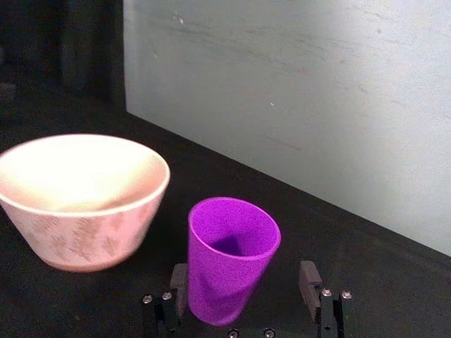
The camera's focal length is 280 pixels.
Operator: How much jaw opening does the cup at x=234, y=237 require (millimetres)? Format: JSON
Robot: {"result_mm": 55}
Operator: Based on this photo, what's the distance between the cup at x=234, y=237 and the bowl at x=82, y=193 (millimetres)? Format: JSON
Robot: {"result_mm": 172}
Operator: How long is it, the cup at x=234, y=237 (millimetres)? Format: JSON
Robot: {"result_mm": 97}
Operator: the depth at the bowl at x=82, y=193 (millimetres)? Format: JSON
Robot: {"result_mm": 292}
